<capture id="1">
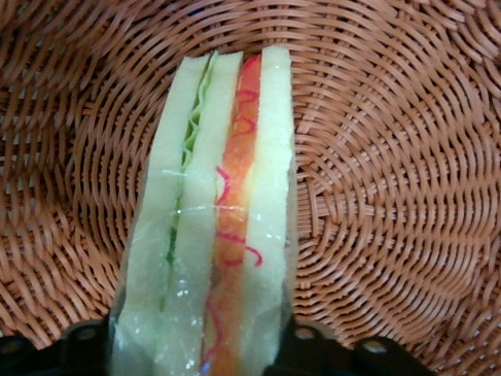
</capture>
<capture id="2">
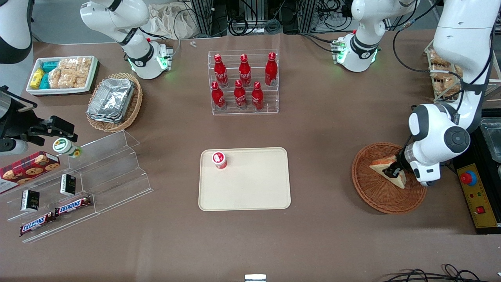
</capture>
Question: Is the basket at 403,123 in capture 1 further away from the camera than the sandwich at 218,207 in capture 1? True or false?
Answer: true

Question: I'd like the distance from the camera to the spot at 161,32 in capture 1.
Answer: The distance between the lens and the spot at 161,32 in capture 1 is 18 cm.

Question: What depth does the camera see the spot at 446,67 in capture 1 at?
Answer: The spot at 446,67 in capture 1 appears at a camera distance of 19 cm.

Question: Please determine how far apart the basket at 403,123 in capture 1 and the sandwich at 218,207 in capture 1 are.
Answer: The actual distance between the basket at 403,123 in capture 1 and the sandwich at 218,207 in capture 1 is close to 11 cm.

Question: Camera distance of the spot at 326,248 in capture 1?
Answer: The spot at 326,248 in capture 1 sits 22 cm from the camera.

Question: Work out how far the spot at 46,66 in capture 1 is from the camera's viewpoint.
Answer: From the lens, the spot at 46,66 in capture 1 is about 17 cm away.

